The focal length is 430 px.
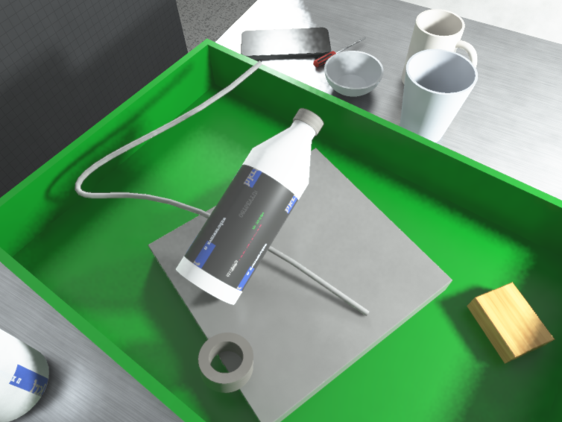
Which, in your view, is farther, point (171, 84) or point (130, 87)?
point (130, 87)

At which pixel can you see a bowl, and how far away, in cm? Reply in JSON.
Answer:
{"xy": [353, 72], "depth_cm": 69.4}

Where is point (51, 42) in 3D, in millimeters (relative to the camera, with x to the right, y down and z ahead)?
(-459, -337, 864)

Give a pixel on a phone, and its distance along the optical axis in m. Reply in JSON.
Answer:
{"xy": [285, 43], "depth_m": 0.736}

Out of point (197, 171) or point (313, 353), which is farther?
point (197, 171)

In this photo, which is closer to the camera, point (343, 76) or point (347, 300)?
point (347, 300)

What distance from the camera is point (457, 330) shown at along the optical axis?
462 mm

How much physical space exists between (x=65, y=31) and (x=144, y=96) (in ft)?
1.485

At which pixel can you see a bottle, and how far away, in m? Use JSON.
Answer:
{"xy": [252, 211], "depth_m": 0.409}

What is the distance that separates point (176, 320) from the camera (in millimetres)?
475

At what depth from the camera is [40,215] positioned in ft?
1.737

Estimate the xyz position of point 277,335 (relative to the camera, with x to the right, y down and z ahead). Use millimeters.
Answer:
(-3, 126, 435)

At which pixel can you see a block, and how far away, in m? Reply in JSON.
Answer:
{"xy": [509, 322], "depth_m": 0.440}

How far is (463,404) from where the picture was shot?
42.1 centimetres

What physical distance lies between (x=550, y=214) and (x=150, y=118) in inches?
20.33

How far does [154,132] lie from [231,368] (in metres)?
0.288

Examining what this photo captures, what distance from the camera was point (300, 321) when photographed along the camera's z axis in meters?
0.442

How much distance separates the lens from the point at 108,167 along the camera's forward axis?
0.585 meters

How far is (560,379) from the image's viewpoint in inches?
17.02

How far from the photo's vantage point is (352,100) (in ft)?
2.189

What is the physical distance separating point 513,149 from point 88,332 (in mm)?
580
